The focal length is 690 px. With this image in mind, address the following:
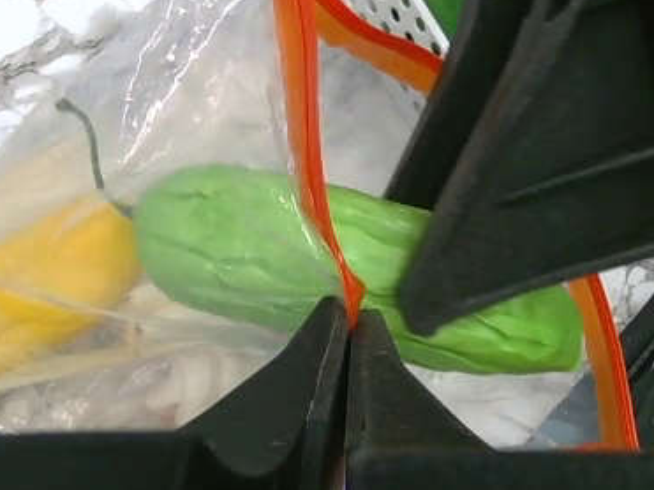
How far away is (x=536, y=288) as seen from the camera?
0.164 m

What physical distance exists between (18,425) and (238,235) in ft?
0.692

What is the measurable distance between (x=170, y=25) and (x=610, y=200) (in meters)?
0.279

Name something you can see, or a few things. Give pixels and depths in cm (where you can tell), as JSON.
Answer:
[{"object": "zip-top bag", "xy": [143, 73]}, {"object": "zipper", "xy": [307, 108], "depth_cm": 16.7}]

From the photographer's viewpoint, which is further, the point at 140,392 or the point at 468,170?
the point at 140,392

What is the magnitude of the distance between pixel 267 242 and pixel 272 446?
0.099m

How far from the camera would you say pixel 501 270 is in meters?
0.165

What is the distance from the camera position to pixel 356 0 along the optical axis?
15.53 inches

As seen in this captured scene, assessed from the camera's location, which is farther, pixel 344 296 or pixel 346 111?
pixel 346 111

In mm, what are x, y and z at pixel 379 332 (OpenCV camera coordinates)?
(9, 15, 122)

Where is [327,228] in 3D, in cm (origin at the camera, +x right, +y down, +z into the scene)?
(0.0, -0.4, 16.7)

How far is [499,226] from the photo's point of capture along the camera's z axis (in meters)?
0.161

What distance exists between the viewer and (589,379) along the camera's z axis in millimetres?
412

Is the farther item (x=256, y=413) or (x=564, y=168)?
(x=564, y=168)

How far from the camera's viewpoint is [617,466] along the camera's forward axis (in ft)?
0.103

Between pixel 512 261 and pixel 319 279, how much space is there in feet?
0.152

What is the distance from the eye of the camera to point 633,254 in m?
0.157

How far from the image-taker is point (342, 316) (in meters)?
0.135
